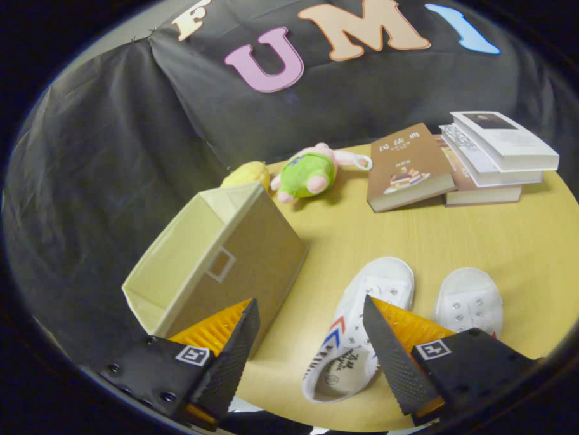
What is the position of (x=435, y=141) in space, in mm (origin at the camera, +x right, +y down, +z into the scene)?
(299, -186, 328)

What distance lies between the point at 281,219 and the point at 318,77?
63.9cm

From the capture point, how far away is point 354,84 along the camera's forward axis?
554mm

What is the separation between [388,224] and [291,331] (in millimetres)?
259

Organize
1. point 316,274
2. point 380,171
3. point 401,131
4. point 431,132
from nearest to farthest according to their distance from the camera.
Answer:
point 316,274
point 380,171
point 401,131
point 431,132

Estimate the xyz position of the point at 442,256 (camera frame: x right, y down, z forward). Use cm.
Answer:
(21.9, 6.5, 23.6)

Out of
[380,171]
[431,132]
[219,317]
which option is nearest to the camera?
[219,317]

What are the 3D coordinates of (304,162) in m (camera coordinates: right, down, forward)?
(0.031, -0.135, 0.433)

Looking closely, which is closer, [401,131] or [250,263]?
[250,263]

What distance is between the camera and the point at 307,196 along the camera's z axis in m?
0.486

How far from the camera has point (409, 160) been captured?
0.347 m

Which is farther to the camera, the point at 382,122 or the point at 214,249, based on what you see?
the point at 382,122

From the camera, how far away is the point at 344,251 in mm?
343

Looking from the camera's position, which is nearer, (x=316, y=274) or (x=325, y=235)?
(x=316, y=274)

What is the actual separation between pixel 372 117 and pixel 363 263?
2.039ft

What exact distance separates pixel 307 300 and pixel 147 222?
754mm

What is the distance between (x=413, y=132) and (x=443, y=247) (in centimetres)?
36.1

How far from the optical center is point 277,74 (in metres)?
0.619

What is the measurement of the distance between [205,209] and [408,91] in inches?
28.86

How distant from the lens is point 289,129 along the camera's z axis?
0.793m

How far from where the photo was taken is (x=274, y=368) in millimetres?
229

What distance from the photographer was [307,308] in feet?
0.954

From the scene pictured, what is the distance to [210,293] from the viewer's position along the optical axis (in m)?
0.212
